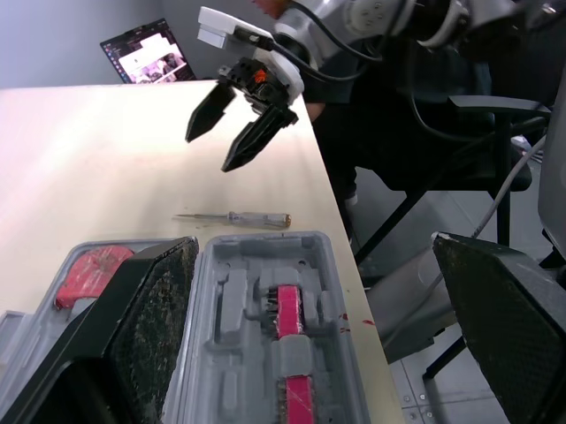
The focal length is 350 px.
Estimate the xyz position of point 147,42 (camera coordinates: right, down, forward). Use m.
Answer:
(-0.386, -0.471, 0.957)

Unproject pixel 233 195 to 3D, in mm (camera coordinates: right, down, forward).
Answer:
(-63, -20, 411)

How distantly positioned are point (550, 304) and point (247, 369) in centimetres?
21.8

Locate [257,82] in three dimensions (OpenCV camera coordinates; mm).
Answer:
(-25, -112, 300)

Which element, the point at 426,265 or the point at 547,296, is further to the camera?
the point at 426,265

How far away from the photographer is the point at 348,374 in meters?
0.237

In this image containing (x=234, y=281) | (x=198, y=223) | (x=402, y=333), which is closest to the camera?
(x=234, y=281)

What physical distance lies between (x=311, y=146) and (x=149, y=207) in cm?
23.3

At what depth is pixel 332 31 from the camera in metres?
0.312

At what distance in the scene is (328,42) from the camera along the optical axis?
0.317m

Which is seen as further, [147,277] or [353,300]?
[353,300]

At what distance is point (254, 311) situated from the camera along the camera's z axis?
0.276 meters

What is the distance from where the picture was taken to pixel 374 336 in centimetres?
27.6

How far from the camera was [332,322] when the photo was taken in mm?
267

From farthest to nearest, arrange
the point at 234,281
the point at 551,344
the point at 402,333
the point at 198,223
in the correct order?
1. the point at 402,333
2. the point at 198,223
3. the point at 234,281
4. the point at 551,344

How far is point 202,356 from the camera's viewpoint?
0.805ft

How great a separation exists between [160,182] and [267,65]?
0.210 metres

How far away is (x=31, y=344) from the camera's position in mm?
250

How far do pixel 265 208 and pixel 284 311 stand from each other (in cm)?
15.1

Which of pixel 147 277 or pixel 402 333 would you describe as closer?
pixel 147 277

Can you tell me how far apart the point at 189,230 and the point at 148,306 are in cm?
30.5

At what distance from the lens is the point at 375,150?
0.914 metres

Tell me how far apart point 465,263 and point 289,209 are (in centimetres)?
30.9
